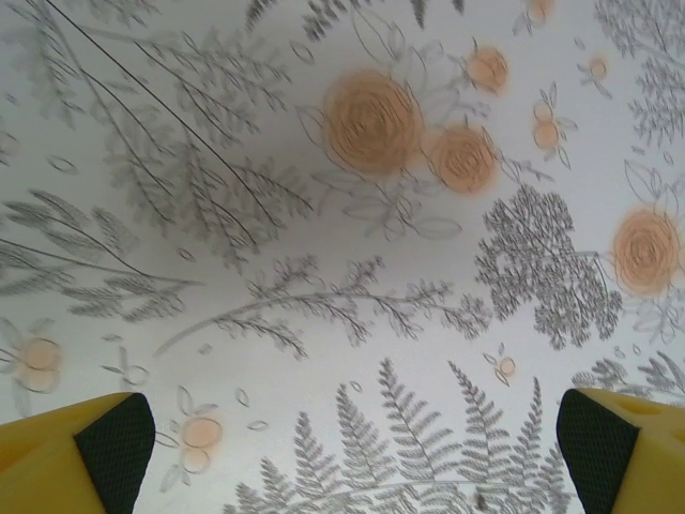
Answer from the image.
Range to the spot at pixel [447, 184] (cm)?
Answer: 17.0cm
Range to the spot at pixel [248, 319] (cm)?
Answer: 15.0cm
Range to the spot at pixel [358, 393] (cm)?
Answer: 16.2cm
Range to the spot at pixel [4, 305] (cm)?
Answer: 13.0cm
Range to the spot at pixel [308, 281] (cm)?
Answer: 15.6cm
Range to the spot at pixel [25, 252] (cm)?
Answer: 13.1cm
